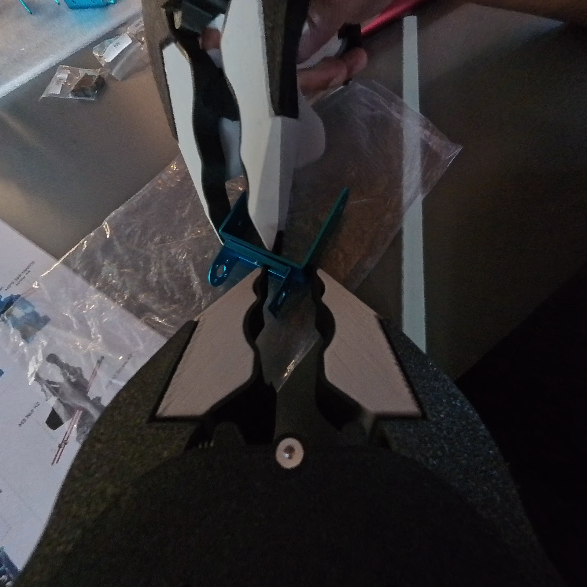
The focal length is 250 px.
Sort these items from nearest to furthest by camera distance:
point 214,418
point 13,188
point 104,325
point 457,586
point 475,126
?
point 457,586, point 214,418, point 104,325, point 475,126, point 13,188

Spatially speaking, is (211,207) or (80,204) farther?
(80,204)

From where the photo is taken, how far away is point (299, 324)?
149 mm

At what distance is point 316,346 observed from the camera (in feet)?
0.472

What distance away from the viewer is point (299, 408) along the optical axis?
5.30 inches

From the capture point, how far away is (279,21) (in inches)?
3.30

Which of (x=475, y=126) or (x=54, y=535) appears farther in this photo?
(x=475, y=126)

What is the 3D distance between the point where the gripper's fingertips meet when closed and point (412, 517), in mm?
124

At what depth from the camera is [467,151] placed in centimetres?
17.6

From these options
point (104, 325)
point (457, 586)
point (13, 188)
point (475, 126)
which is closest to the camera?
point (457, 586)

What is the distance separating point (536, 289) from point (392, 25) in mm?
261

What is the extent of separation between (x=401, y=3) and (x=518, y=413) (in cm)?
32.8

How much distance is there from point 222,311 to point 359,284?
89mm

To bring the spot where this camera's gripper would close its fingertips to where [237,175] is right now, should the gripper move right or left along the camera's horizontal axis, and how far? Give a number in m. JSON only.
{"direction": "left", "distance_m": 0.037}

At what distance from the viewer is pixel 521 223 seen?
15.6cm

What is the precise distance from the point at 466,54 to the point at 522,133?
0.092m

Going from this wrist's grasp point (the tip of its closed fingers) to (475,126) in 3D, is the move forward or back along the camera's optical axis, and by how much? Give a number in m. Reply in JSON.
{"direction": "forward", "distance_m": 0.029}

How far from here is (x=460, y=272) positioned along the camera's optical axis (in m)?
0.150

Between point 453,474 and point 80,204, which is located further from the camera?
point 80,204

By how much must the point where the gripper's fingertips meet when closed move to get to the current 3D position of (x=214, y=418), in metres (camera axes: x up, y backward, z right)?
(-0.046, 0.090, -0.020)

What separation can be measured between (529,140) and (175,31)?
0.758 feet

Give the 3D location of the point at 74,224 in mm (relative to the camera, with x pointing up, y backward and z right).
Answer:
(52, -186, -166)

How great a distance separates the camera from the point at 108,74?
0.238 metres

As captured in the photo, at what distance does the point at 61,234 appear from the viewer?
0.184 metres

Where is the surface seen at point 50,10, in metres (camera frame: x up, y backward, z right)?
(0.316, -0.276, -0.272)

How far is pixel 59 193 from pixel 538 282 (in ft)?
1.123

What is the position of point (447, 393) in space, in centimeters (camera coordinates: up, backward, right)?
(-2.7, -6.8, 4.2)
